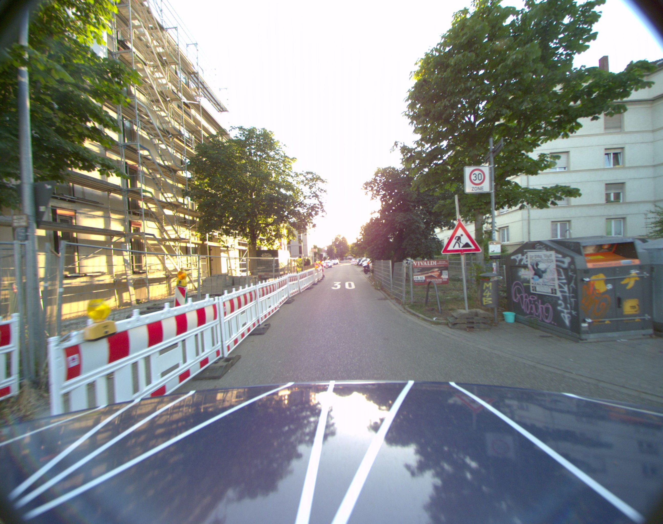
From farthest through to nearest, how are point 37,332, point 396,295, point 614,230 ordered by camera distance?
point 614,230
point 396,295
point 37,332

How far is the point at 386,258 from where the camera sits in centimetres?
1689

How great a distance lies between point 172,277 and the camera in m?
12.9

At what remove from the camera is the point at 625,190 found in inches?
790

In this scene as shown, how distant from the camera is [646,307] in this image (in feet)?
12.6

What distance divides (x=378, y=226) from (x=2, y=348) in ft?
49.5

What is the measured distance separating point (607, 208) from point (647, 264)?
25312 mm

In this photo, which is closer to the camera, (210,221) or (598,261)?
(598,261)

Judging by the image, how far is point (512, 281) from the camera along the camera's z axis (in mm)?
5215

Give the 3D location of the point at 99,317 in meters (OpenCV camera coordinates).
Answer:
(-9.63, 2.18, 9.59)

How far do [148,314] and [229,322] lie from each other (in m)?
6.01

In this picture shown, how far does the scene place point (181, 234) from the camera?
15751 mm

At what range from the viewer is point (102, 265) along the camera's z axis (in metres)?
10.5

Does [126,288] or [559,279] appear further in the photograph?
[126,288]

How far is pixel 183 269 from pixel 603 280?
18.7 metres

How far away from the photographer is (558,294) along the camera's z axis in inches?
165

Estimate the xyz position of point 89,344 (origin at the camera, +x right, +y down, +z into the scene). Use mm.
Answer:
(-1971, 641, 1886)

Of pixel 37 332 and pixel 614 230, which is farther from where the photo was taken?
pixel 614 230

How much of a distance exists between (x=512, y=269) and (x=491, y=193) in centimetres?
175

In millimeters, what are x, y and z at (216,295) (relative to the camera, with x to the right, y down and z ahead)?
(-6039, 1574, 12047)

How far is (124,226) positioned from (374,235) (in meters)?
12.8

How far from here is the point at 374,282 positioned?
53.6 ft

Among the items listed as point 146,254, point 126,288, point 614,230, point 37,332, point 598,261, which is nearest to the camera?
point 37,332
